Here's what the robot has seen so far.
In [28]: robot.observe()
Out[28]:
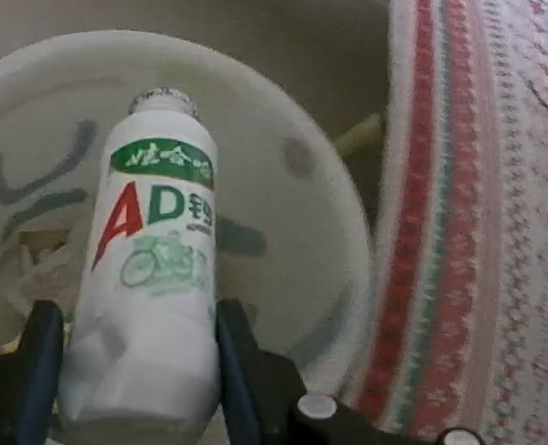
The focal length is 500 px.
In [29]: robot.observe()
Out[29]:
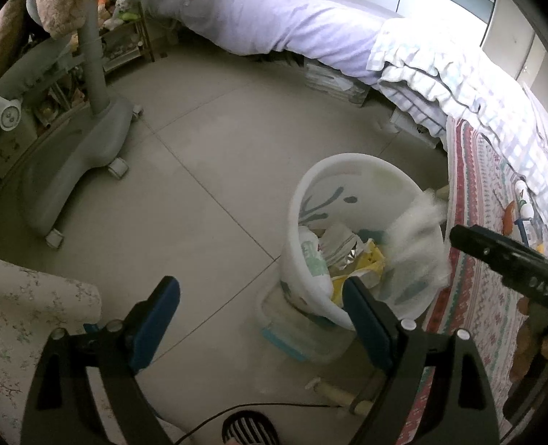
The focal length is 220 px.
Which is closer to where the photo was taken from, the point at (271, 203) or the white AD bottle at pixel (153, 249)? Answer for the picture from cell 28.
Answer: the white AD bottle at pixel (153, 249)
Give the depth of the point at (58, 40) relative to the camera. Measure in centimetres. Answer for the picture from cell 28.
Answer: about 18.3 cm
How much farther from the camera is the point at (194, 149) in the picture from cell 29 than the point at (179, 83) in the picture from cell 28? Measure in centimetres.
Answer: 38.1 cm
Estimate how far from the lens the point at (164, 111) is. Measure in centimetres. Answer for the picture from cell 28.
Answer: about 14.2 cm
